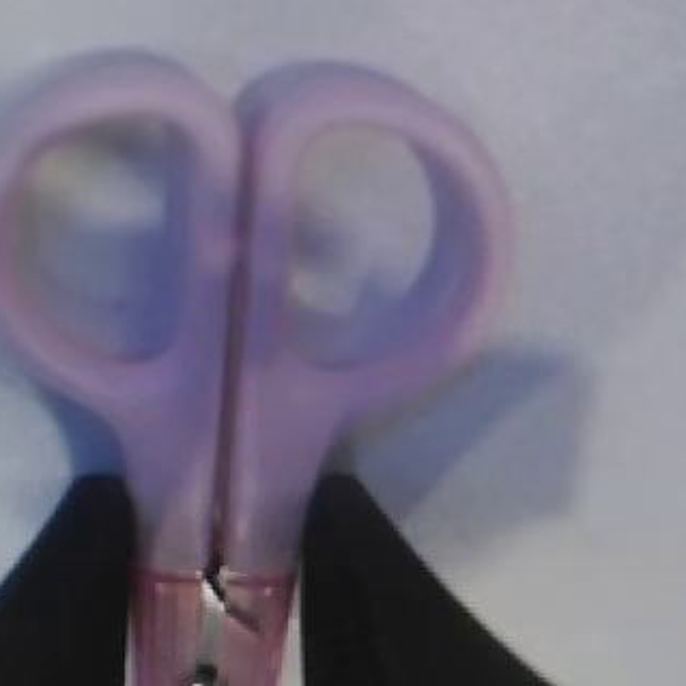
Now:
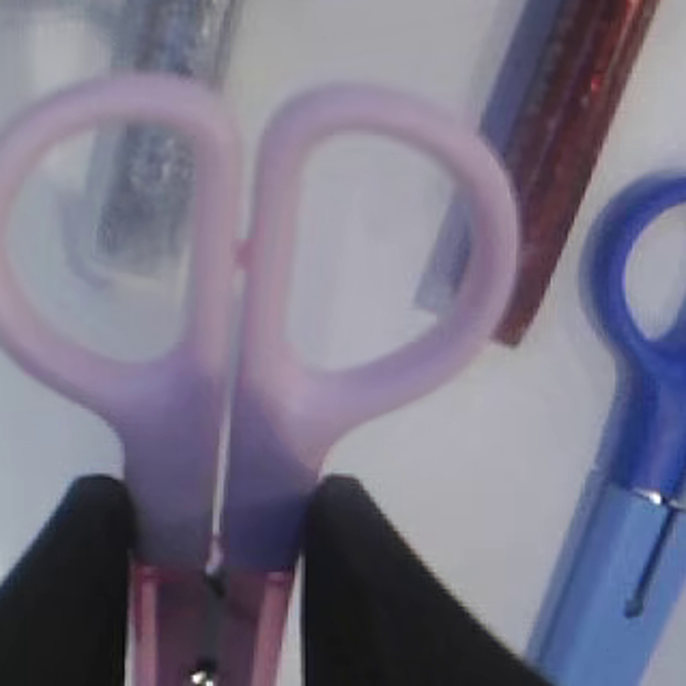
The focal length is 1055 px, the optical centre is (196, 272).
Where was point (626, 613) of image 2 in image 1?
out of view
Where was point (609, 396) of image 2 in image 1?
out of view
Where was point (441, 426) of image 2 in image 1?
out of view
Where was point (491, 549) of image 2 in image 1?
out of view
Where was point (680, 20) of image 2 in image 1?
out of view
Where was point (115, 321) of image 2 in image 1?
out of view
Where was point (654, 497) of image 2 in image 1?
out of view
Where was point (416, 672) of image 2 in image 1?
on the gripper
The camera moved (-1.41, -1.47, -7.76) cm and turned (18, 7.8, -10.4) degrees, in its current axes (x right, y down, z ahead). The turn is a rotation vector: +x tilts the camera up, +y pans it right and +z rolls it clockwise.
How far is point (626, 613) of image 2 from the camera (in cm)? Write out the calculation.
Same point in image 1: out of view, so can't triangulate
Depth by eye ≈ 18.3 cm
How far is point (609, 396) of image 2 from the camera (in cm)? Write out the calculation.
Same point in image 1: out of view, so can't triangulate
Depth by eye ≈ 18.5 cm
